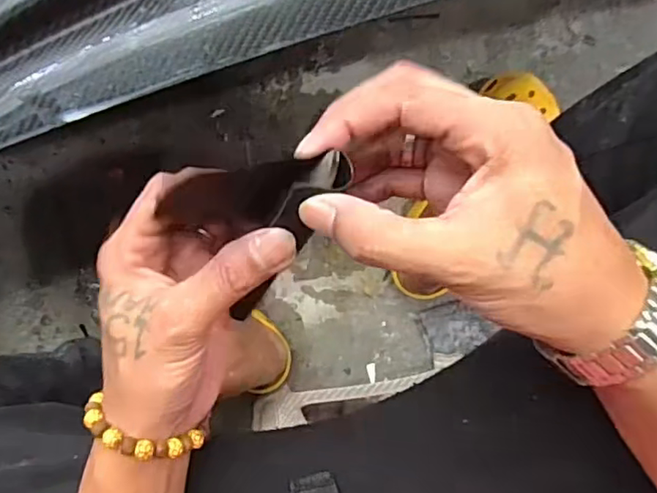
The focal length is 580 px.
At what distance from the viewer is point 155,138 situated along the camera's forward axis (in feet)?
2.22

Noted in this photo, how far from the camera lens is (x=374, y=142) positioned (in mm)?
279

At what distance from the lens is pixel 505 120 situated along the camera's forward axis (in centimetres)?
23.0

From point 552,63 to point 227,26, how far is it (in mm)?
463

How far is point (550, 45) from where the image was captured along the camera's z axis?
703 mm

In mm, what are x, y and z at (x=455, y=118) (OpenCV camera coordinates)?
(46, -49, 231)

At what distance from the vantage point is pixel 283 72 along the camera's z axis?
2.196 ft

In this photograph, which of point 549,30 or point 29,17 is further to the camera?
point 549,30

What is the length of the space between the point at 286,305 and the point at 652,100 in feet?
1.42

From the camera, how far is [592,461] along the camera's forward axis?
1.107 feet

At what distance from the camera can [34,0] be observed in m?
0.34

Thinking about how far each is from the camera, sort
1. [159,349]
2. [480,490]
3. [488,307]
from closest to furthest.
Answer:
1. [488,307]
2. [159,349]
3. [480,490]

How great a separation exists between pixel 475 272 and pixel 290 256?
0.08 m

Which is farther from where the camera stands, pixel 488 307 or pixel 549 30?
pixel 549 30

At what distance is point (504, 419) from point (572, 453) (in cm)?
3.5

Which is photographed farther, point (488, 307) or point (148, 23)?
point (148, 23)

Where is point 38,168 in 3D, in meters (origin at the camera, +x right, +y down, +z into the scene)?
(-0.357, -0.096, 0.658)

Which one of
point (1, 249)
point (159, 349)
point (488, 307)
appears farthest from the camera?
point (1, 249)

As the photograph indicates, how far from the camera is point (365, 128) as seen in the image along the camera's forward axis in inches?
9.44

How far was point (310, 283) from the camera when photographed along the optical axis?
2.289 feet

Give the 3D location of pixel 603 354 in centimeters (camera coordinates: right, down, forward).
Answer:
(9.9, 4.0, 23.9)

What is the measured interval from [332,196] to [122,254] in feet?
0.37

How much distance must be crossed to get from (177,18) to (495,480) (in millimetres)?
340
